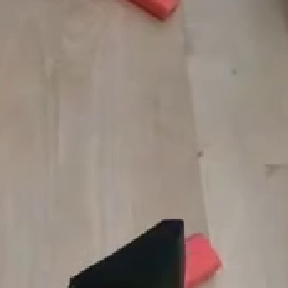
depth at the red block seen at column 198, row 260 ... 312 millimetres.
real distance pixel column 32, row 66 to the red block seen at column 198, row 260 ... 180 millimetres.
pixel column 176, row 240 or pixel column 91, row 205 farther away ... Pixel column 91, row 205.
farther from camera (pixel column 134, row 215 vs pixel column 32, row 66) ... Pixel column 32, row 66.
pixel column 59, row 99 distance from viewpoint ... 378 millimetres.
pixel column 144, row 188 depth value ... 350 millimetres.
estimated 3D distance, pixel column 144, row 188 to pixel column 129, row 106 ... 65 millimetres.
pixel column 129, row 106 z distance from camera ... 384 millimetres.
